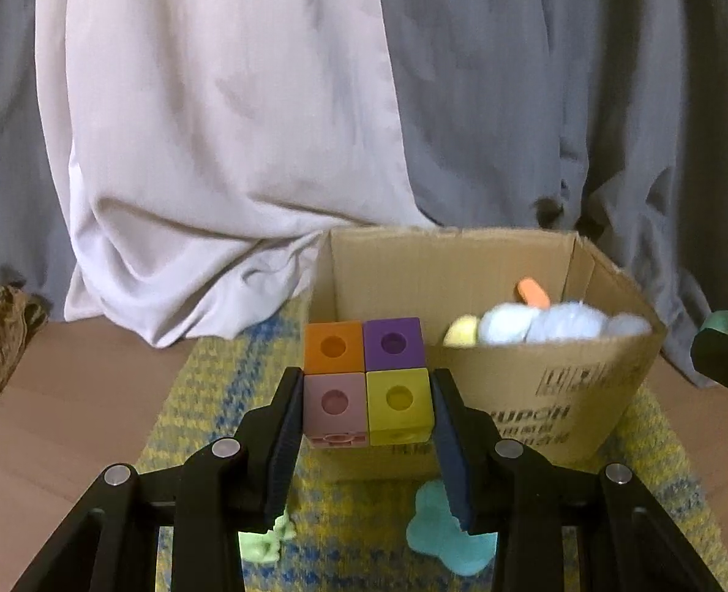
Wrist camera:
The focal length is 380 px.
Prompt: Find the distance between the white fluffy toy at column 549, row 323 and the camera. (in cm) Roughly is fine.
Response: 26 cm

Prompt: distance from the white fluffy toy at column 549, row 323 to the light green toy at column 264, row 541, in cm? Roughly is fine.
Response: 26 cm

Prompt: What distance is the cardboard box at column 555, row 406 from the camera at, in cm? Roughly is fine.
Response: 22 cm

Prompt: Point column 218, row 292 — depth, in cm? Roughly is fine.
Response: 43 cm

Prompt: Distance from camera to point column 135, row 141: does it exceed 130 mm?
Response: Yes

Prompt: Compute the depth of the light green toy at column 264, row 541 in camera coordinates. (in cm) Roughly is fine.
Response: 21 cm

